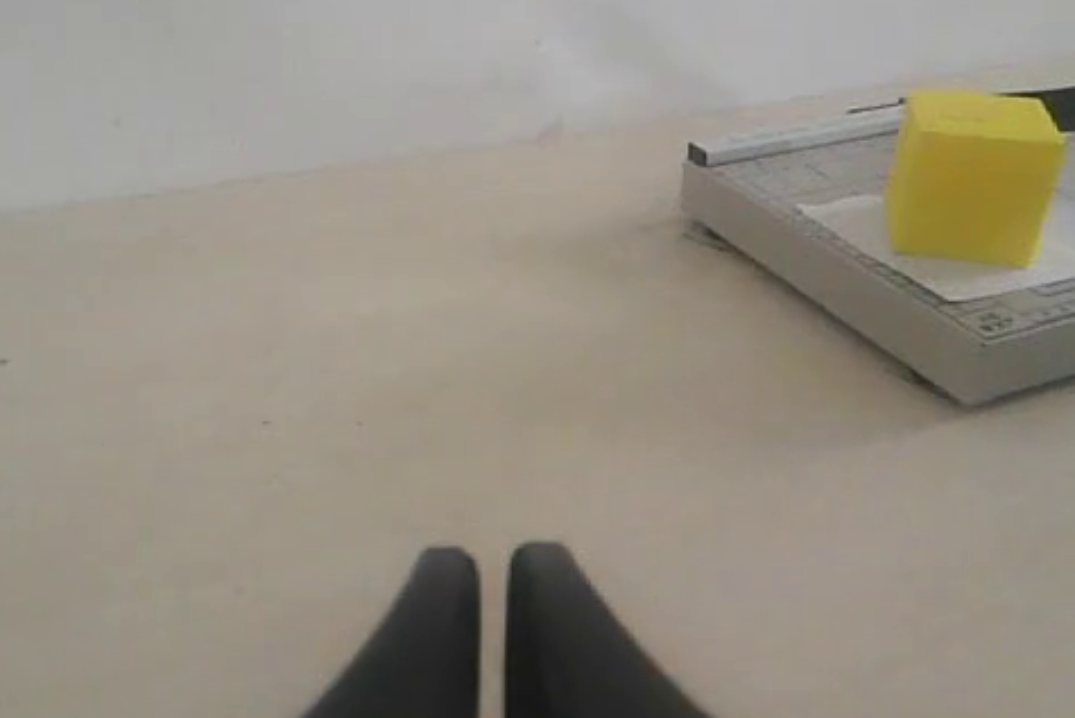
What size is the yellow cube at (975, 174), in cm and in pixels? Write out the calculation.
Real size ≈ 8.1 cm
Endpoints: (965, 258), (985, 94)
Size in pixels = √((985 - 965)² + (258 - 94)²) = 165 px
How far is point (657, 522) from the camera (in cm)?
40.9
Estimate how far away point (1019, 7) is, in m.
0.848
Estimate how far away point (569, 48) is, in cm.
71.8
